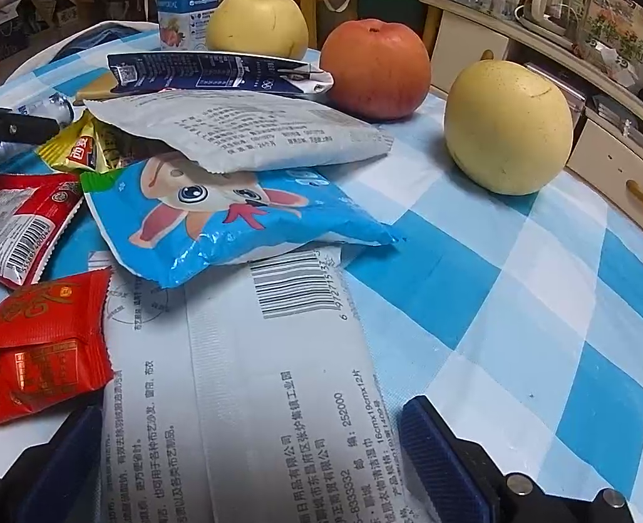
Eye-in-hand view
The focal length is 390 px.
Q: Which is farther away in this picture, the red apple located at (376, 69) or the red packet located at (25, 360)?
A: The red apple is further away.
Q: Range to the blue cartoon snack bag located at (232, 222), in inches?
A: 4.5 inches or so.
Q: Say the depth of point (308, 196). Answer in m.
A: 0.144 meters or so.
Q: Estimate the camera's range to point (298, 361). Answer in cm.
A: Somewhere near 11.3 centimeters.
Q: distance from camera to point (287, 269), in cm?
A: That's 13.5 centimeters.
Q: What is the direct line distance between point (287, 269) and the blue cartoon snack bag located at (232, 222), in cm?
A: I'd say 2.9 centimeters.
